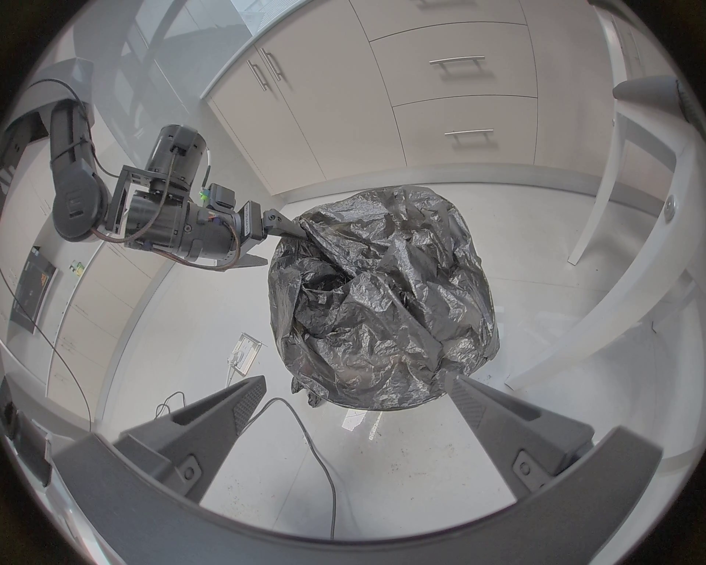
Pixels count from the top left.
Prompt: Tell me the distance from the viewpoint to the point at x=517, y=370.
Response: 26.8 cm

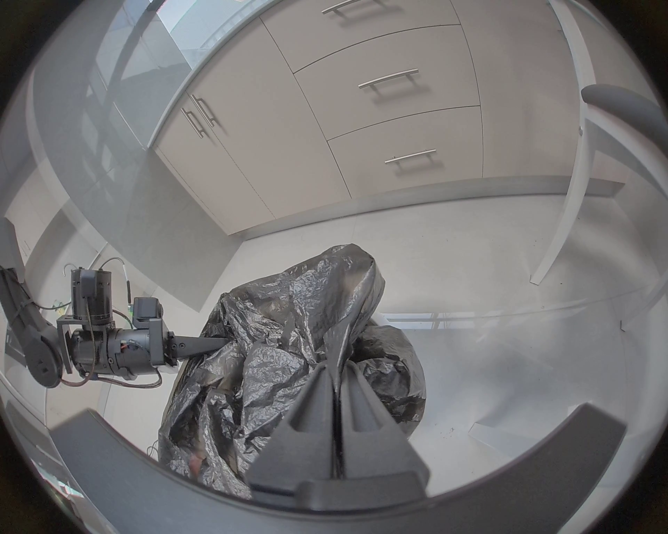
Prompt: Tell me the distance from the viewpoint to the point at x=474, y=408.
Response: 22.3 cm

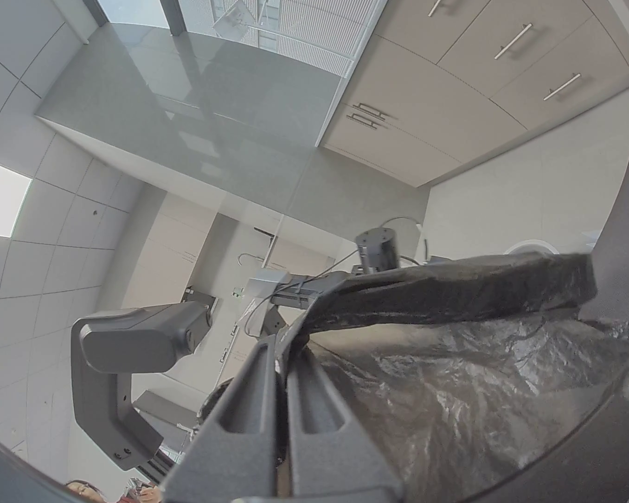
Prompt: Tell me the distance from the viewpoint to the point at x=105, y=353.
Response: 14.4 cm

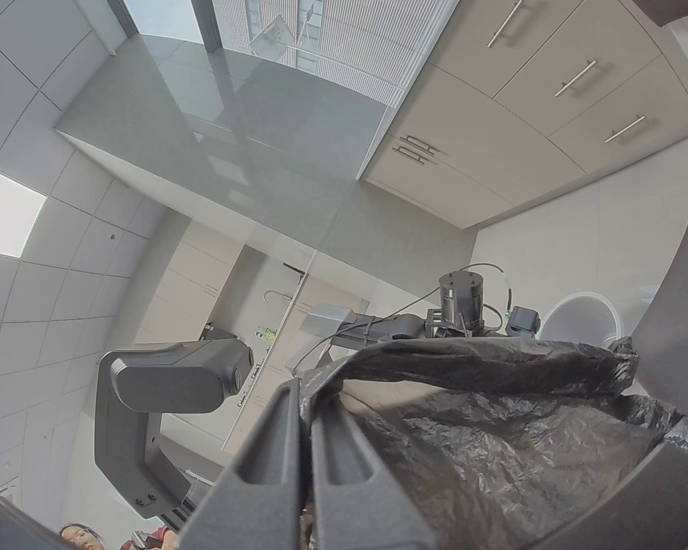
Prompt: Tell me the distance from the viewpoint to the point at x=438, y=195.
Response: 122.7 cm

